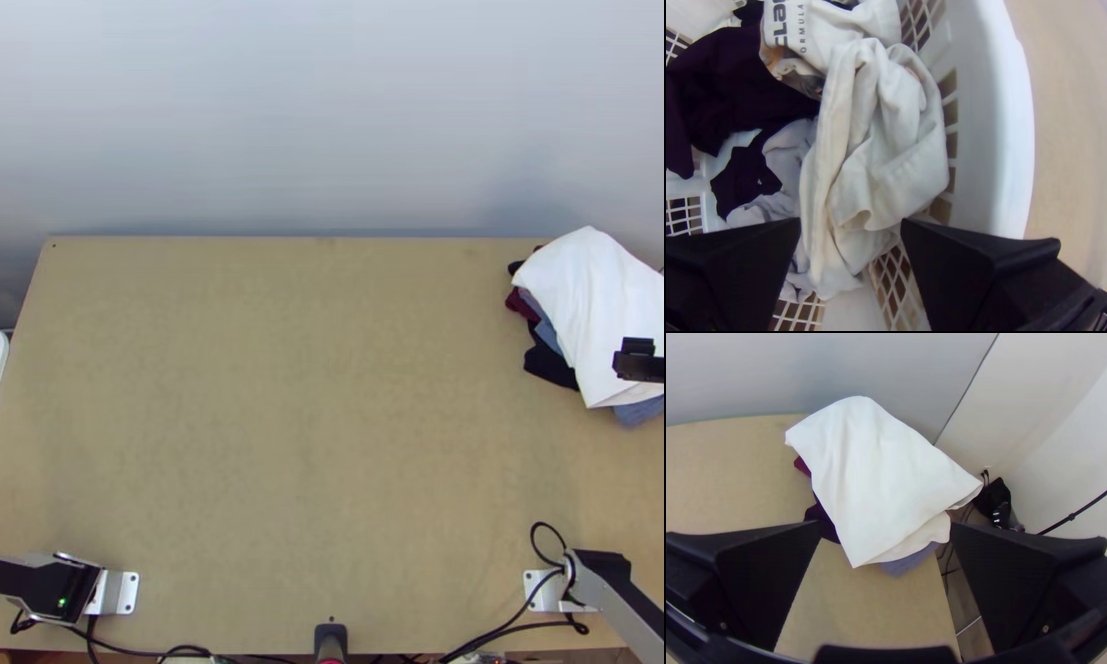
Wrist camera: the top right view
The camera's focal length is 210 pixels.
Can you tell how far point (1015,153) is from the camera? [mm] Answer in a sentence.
That's 84 millimetres.
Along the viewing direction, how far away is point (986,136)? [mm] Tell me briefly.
Looks like 94 millimetres.
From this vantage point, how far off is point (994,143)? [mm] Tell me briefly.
89 millimetres or so.
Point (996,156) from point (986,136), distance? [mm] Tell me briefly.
Estimated: 11 millimetres.
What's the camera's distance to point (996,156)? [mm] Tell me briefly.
Roughly 88 millimetres from the viewpoint.
